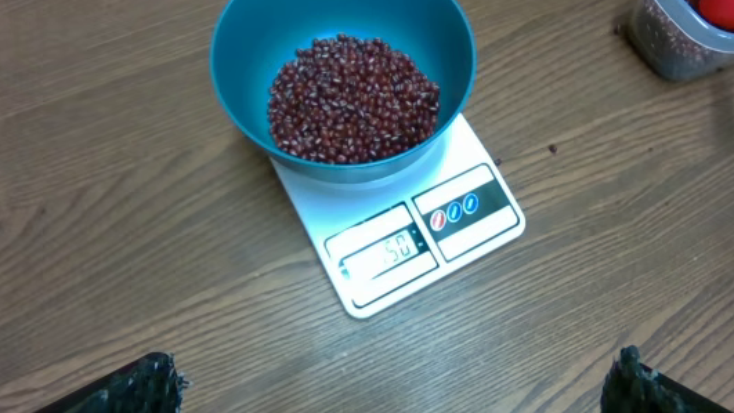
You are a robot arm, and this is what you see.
<question>the depth at the surface at column 615, row 234, in inches? Leave out the unit.</question>
<answer>13.7</answer>
<question>the depth at the surface at column 270, row 170, in inches? Leave out the unit.</question>
<answer>14.6</answer>
<question>the depth at the surface at column 98, row 155, in inches? Leave out the unit.</question>
<answer>14.9</answer>
